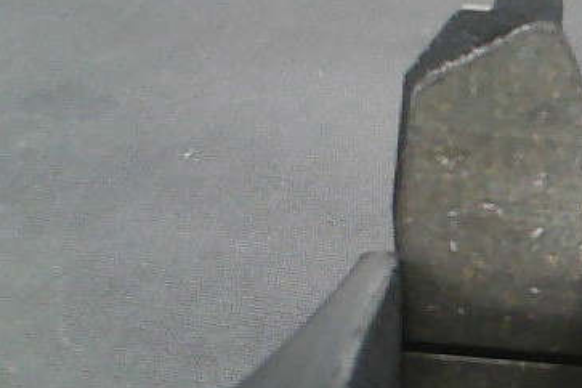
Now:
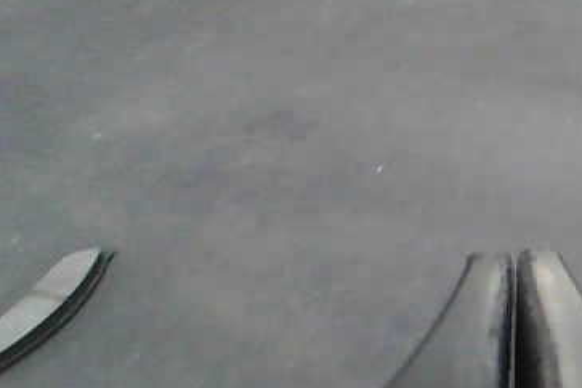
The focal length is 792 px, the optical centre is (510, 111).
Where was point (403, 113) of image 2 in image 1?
[223, 83]
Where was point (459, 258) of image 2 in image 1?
[277, 265]
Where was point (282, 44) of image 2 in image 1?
out of view
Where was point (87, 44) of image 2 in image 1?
out of view
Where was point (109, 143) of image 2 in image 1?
out of view
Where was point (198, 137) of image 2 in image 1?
out of view
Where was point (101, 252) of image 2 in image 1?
out of view
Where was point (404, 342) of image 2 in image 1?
[200, 377]
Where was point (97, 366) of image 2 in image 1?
out of view
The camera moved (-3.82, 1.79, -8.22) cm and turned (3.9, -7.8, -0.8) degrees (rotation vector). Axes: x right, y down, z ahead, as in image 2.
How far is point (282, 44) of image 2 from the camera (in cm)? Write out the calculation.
Same point in image 1: out of view, so can't triangulate
Estimated depth: about 86.2 cm
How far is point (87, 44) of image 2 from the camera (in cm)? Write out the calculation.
Same point in image 1: out of view, so can't triangulate
Estimated depth: about 89.4 cm
